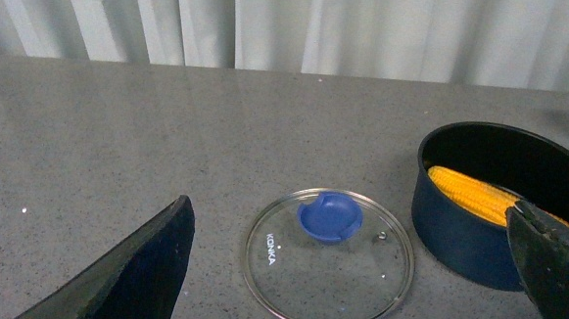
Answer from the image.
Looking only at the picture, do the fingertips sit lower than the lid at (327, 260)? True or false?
false
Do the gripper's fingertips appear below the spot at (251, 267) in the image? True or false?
false
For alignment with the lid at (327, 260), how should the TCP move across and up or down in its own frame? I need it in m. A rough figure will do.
0.01 metres to the right, 0.23 metres down
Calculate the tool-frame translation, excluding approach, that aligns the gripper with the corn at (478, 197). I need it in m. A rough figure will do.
0.15 metres to the right, 0.17 metres down
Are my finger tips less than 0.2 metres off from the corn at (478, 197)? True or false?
false
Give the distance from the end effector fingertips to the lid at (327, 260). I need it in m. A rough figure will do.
about 0.30 metres
